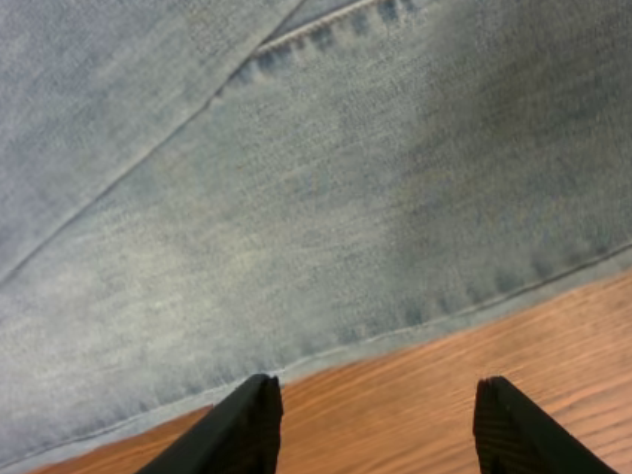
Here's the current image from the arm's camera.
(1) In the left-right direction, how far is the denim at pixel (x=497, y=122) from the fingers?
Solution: right 4.7 cm
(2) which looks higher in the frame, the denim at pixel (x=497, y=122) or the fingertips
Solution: the denim at pixel (x=497, y=122)
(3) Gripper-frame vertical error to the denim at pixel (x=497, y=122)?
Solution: up 2.9 cm
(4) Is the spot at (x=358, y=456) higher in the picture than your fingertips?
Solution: no
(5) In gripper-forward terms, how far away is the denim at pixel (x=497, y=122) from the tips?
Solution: 12.0 cm
